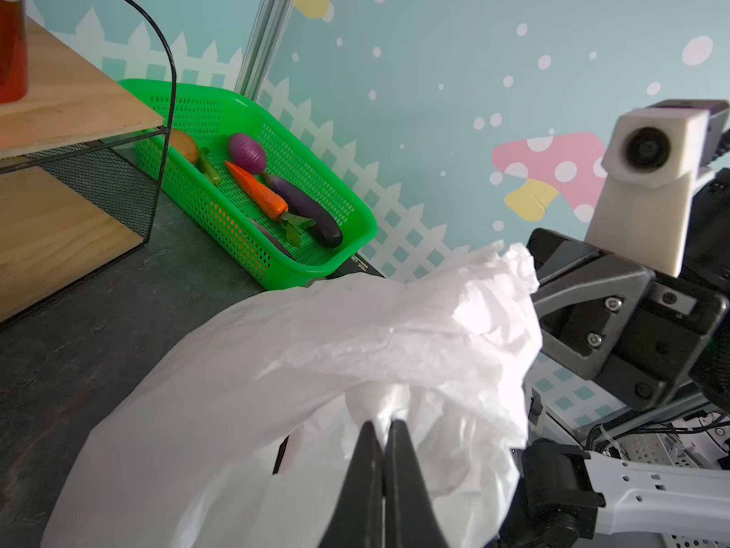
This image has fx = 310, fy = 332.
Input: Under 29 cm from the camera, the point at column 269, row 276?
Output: no
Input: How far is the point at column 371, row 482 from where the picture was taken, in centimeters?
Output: About 7.2 cm.
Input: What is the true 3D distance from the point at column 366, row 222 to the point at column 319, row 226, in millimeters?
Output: Roughly 86 mm.
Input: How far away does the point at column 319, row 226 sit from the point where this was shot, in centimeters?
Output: It's 56.8 cm away.
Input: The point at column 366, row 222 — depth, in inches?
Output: About 22.6 in.
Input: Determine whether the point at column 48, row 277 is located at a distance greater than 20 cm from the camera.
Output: yes
